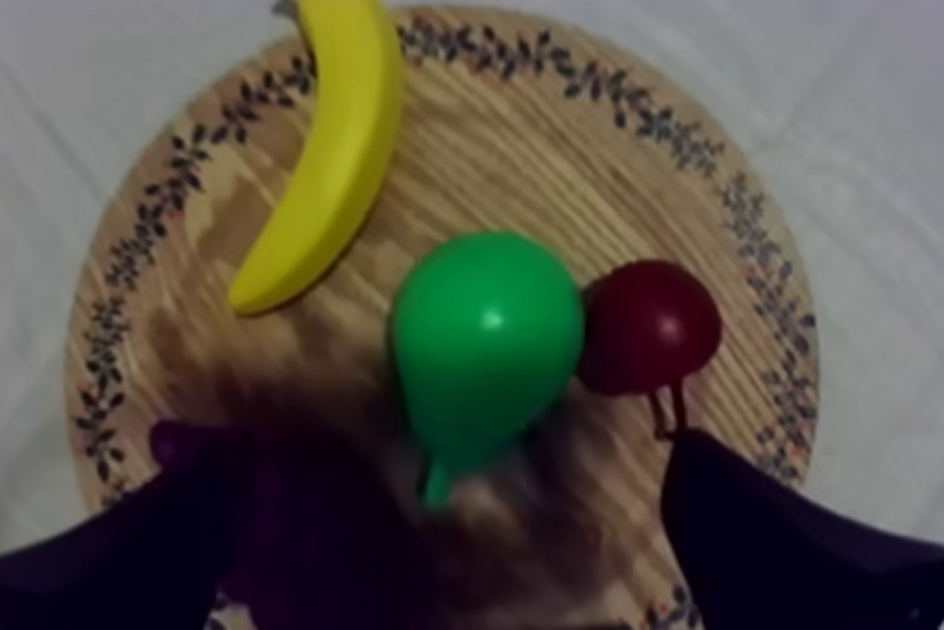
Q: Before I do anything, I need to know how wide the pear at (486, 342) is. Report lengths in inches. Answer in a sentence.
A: To fit around the pear at (486, 342), the fingers should spread 2.4 in.
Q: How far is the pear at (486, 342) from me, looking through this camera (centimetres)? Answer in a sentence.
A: The camera sees the pear at (486, 342) at a depth of 20.3 cm.
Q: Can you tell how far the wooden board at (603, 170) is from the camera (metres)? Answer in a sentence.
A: Looking through the camera, the wooden board at (603, 170) is about 0.267 m away.
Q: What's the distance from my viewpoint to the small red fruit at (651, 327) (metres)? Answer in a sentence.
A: The small red fruit at (651, 327) is at a depth of 0.213 m.
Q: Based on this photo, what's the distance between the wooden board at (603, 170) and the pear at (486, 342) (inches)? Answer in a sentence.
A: In the real scene, the wooden board at (603, 170) and the pear at (486, 342) are separated by 4.3 in, point to point.
